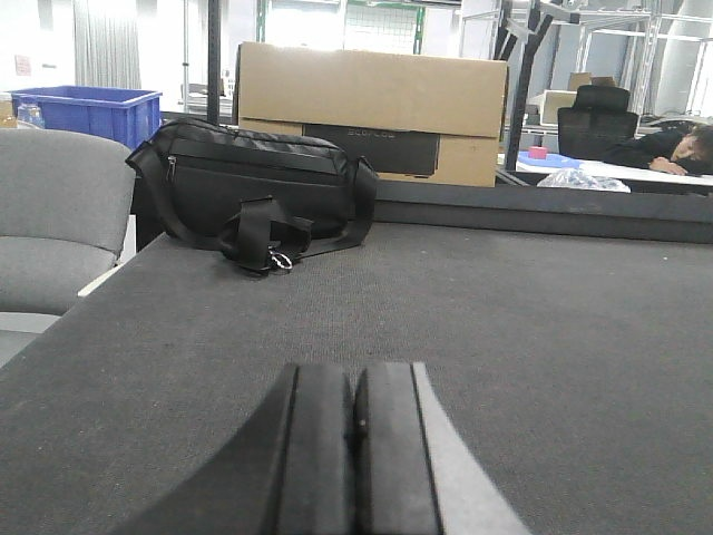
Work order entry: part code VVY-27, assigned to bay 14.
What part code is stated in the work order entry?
The part code is VVY-27.

Give an estimate of the distance between the blue plastic bin at pixel (84, 112) and the grey padded chair at pixel (56, 213). Report lengths in centimeters. Roughly is fine.
40

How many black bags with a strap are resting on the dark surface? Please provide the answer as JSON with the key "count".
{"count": 1}

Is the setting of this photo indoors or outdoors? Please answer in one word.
Indoors

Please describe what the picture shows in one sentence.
A black bag with a strap rests on a dark grey surface in front of a gripper, with cardboard boxes, a blue plastic bin, chairs and a person leaning on a table in the background.

